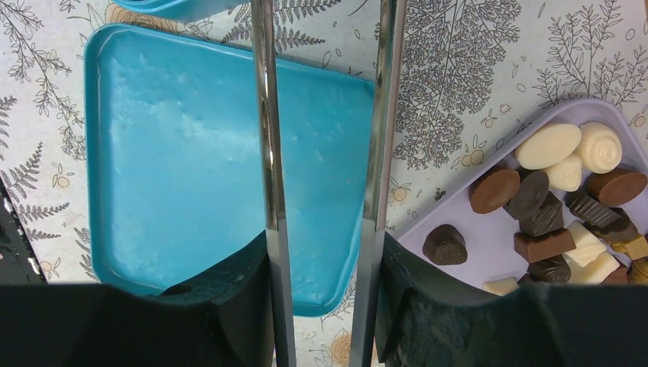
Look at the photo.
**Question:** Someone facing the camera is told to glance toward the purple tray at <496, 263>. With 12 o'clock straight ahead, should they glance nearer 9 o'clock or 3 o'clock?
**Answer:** 9 o'clock

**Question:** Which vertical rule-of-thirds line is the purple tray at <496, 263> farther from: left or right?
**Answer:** left

